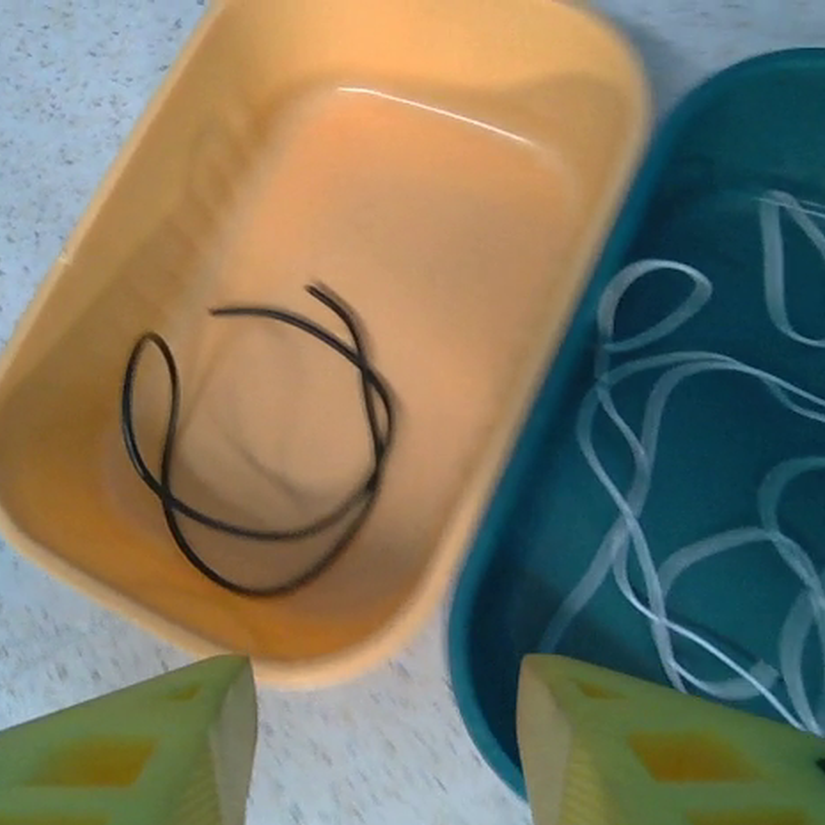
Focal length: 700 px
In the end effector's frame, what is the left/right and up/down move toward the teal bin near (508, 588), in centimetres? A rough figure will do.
The alignment correction needed for the teal bin near (508, 588) in the gripper's frame is 4cm to the right and 8cm down.
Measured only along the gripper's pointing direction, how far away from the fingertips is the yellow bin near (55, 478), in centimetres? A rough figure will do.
14cm or so.
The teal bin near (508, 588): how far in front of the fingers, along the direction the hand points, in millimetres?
127mm.
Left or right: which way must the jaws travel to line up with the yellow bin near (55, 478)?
For the yellow bin near (55, 478), it's left.
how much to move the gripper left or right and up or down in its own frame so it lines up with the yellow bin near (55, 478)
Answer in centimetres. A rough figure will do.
Move the gripper 12cm to the left and 5cm down.
